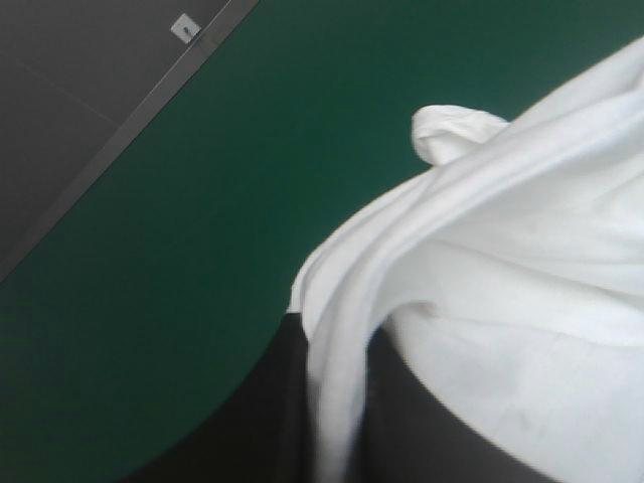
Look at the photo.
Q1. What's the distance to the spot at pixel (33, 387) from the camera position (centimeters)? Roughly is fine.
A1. 46 cm

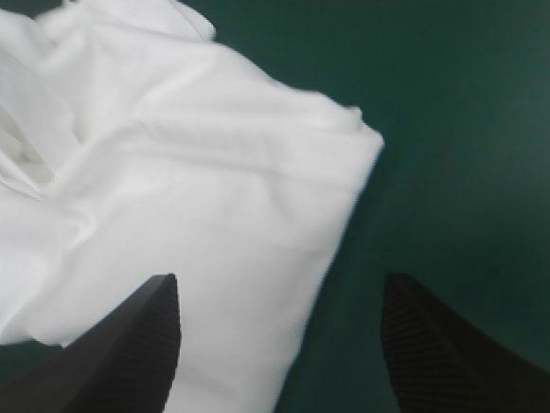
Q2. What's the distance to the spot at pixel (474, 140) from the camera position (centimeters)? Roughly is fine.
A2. 19 cm

